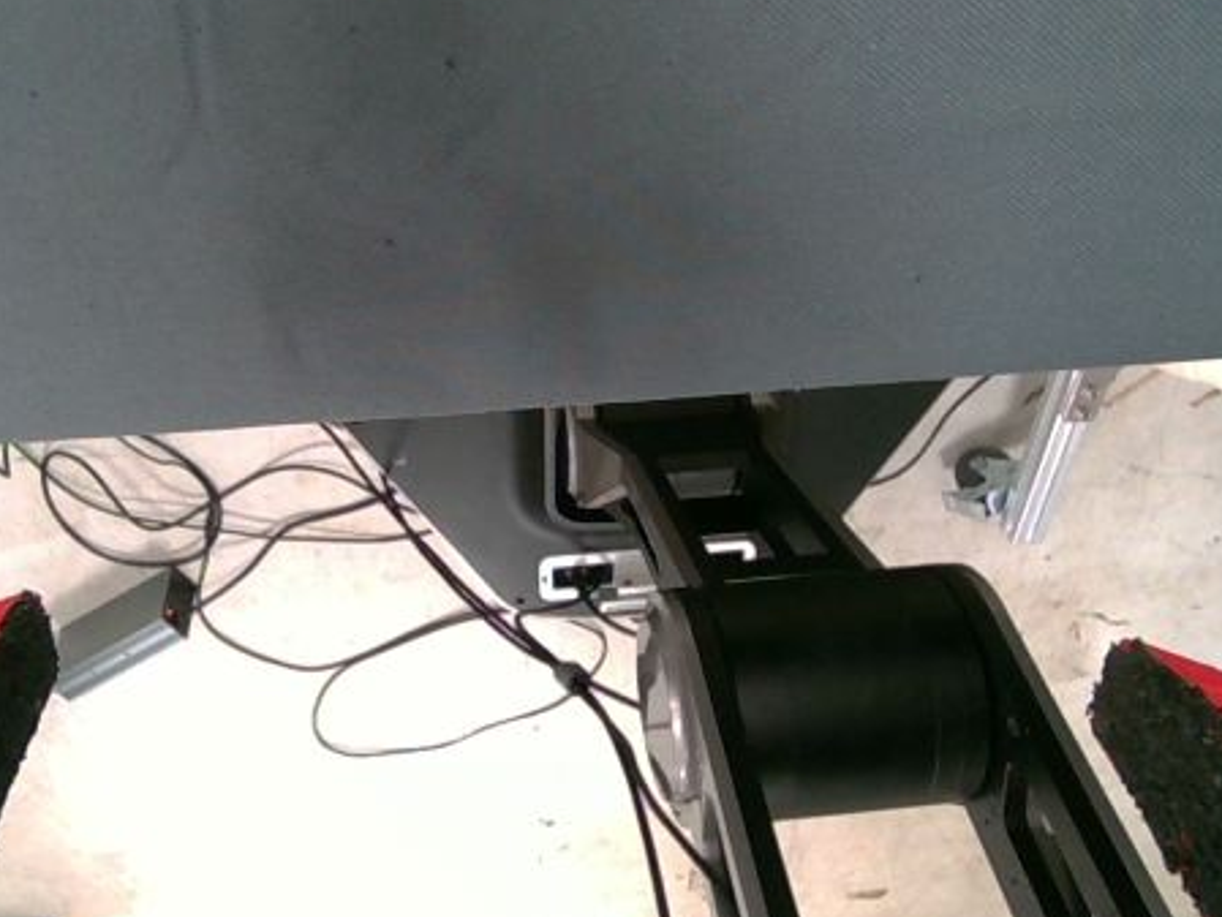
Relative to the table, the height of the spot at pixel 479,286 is 0.000 m.
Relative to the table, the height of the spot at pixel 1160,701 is 0.139 m.
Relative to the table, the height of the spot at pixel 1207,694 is 0.142 m.
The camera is 0.192 m above the table.
